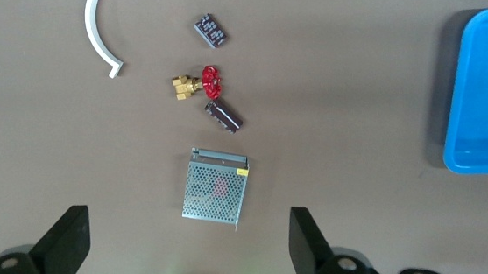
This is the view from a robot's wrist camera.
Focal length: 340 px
- Say the depth of the dark cylindrical electrolytic capacitor. In centimetres, please.
- 54.7 cm.
- Compute the lateral displacement of the dark cylindrical electrolytic capacitor from the center of the fingertips. In centimetres, please.
- Right: 3.1 cm.
